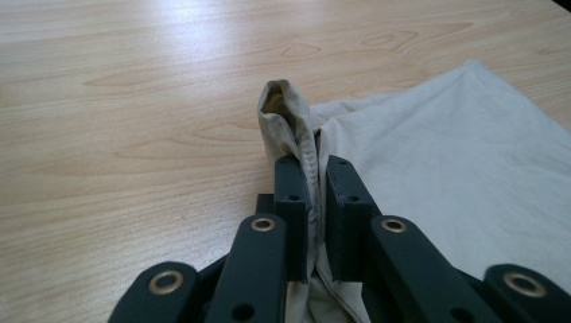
Calculate the distance from the spot at pixel (65, 42) to the spot at pixel (187, 140). [cm] Leave out the unit.
Answer: 11.3
Depth reading at the spot at pixel (187, 140) (cm)? Leave out the unit.
Answer: 15.8
From the camera's point of view, how much farther is the spot at pixel (542, 88) than the spot at pixel (154, 246) (cm)? Leave out the unit.
Answer: 11.1
Okay, the spot at pixel (12, 150) versus the spot at pixel (65, 42): which one's closer to the camera?
Answer: spot at pixel (12, 150)
